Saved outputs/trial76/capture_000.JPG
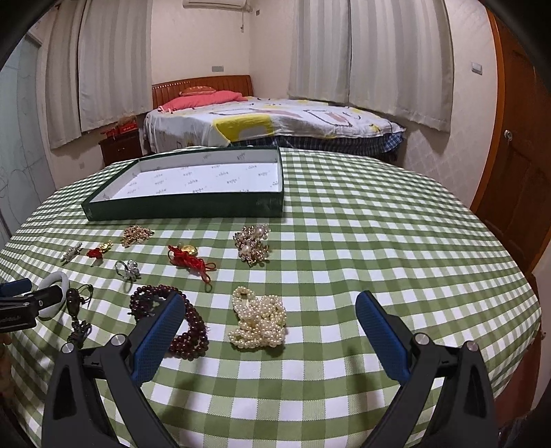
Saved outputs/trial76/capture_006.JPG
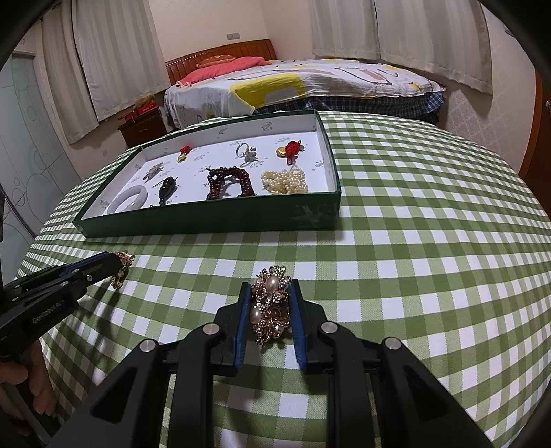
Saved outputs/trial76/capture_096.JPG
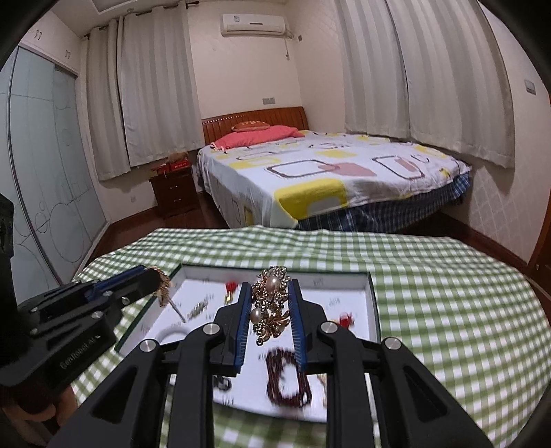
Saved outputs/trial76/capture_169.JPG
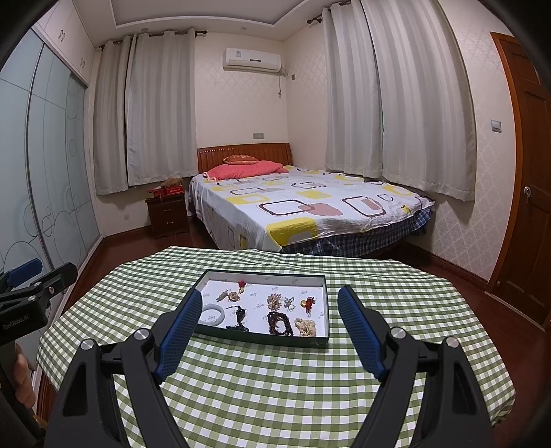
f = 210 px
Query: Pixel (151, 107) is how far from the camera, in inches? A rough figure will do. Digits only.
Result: 74
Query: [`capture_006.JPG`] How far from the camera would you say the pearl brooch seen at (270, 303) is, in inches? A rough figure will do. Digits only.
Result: 4
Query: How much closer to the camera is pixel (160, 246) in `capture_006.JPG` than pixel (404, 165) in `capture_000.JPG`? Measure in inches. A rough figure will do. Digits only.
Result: 46
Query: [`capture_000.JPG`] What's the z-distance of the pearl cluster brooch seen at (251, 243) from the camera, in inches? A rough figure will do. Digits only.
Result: 8
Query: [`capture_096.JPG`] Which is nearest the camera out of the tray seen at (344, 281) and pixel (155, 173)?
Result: tray seen at (344, 281)
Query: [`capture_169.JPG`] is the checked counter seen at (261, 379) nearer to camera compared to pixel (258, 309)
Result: yes
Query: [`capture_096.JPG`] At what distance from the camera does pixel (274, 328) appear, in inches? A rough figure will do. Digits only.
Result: 4
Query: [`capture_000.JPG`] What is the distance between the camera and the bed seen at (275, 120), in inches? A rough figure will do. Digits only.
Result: 26
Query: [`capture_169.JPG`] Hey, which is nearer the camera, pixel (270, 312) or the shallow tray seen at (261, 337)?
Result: shallow tray seen at (261, 337)
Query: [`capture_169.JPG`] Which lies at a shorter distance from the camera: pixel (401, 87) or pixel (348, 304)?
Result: pixel (348, 304)
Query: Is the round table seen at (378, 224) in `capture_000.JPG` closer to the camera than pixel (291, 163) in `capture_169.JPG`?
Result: yes
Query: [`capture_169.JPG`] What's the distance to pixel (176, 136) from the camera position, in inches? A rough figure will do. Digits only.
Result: 86
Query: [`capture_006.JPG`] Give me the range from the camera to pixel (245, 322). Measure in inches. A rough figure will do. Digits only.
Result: 3
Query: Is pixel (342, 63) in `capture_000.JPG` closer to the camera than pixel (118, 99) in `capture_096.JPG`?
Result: yes
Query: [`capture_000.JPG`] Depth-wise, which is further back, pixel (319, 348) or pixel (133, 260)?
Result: pixel (133, 260)
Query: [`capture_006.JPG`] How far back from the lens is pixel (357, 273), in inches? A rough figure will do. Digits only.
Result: 5
